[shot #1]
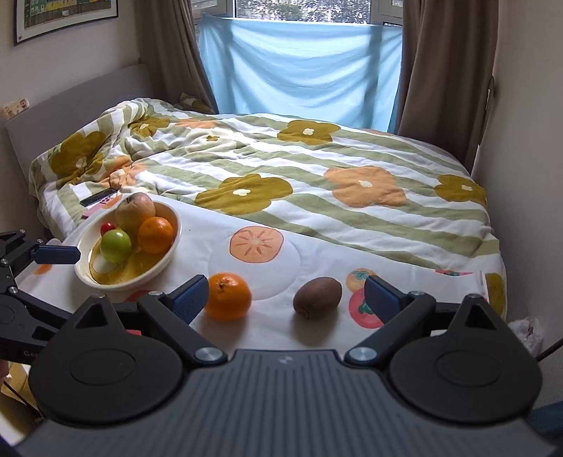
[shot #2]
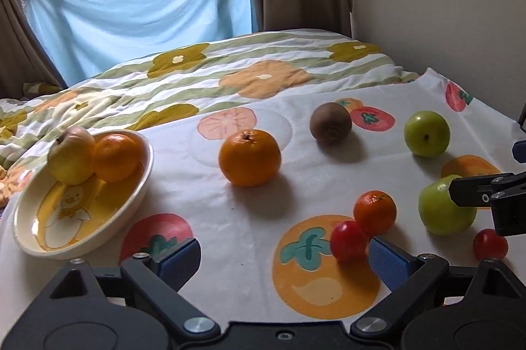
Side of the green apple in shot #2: right.
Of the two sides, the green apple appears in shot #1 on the left.
